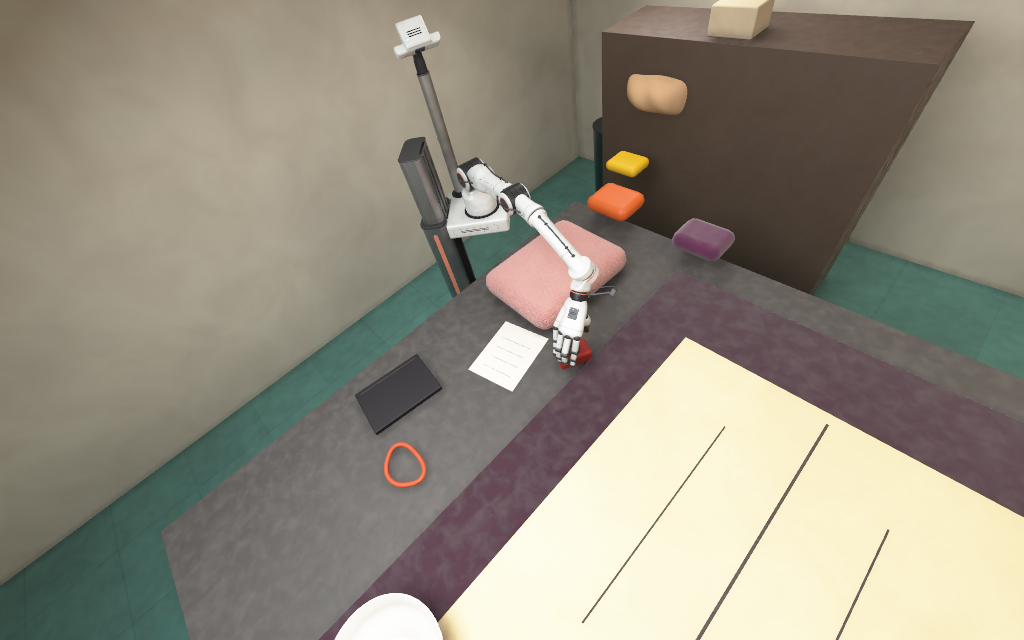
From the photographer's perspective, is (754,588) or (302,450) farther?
(302,450)

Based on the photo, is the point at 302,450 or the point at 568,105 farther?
the point at 568,105

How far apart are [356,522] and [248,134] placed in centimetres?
191.7

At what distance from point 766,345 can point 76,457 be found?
340.5 centimetres

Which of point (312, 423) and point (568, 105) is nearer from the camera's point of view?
point (312, 423)

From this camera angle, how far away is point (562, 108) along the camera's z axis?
3.460m

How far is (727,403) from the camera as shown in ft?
4.433

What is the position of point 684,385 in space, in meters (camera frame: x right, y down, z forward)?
(0.607, 0.230, 1.419)

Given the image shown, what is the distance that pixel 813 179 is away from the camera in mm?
1848

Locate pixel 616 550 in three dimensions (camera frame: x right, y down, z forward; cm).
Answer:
(29.6, 65.3, 114.2)

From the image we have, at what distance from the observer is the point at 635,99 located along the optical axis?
7.020 ft

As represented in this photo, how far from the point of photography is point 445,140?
1.815 m

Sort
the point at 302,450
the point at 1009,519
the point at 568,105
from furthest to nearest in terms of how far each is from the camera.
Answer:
the point at 568,105 → the point at 302,450 → the point at 1009,519

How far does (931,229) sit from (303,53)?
355.4 centimetres

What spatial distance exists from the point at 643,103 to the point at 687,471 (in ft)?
6.034

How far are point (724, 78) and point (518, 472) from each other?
76.41 inches

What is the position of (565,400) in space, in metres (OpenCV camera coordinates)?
(0.195, 0.294, 1.471)

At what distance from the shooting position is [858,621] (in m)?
0.963

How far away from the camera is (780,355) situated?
1432 millimetres

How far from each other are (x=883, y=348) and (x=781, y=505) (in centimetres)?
72.6

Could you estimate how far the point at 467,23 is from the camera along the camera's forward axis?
8.297 ft

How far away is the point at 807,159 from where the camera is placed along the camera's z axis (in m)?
1.814

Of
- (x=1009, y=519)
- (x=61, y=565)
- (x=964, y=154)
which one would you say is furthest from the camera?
(x=61, y=565)
